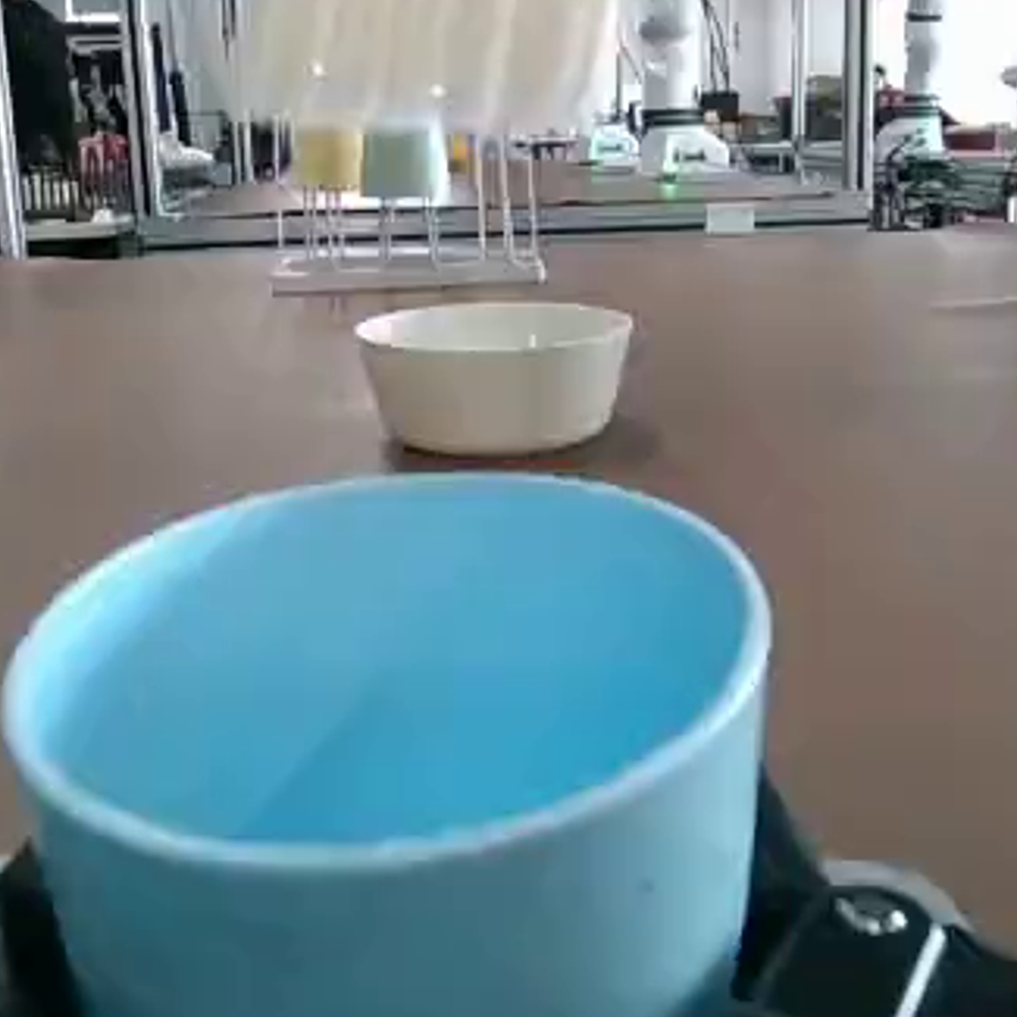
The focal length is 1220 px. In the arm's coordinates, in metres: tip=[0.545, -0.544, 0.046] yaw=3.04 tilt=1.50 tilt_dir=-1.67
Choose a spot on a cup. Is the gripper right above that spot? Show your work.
Cup: at (395, 771)
Where the gripper would land: (445, 770)
Offset right in the image ≈ -0.005 m
Offset up in the image ≈ -0.008 m
Image right, in the arm's axes = (cos(yaw), sin(yaw)) = (cos(3.04), sin(3.04)) = (-0.995, 0.101)
Image up, in the arm's axes = (-sin(yaw), cos(yaw)) = (-0.101, -0.995)
Move = offset right × image right + offset up × image up = -0.005 × (-0.995, 0.101) + (-0.008) × (-0.101, -0.995) = (0.006, 0.007) m
Goal = tip + move = (0.545, -0.544) + (0.006, 0.007) = (0.551, -0.537) m
Distance to move = √(0.006² + 0.007²) = 0.009 m
Lined up (within 0.02 m)? 0.009 < 0.02, so yes
